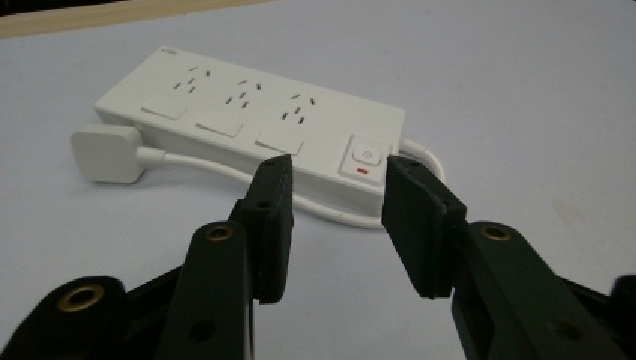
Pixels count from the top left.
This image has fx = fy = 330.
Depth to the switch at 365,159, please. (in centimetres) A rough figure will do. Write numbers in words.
Twenty-one centimetres

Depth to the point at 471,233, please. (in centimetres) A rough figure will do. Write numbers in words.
Seven centimetres

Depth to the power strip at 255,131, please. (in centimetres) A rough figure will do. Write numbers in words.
Twenty-two centimetres

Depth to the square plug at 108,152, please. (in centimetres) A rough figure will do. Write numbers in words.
Twenty centimetres

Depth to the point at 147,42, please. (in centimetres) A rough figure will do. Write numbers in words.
Thirty-two centimetres

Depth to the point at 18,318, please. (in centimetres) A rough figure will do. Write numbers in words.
Sixteen centimetres

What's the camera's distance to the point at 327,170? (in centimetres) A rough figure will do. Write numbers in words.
Twenty-one centimetres

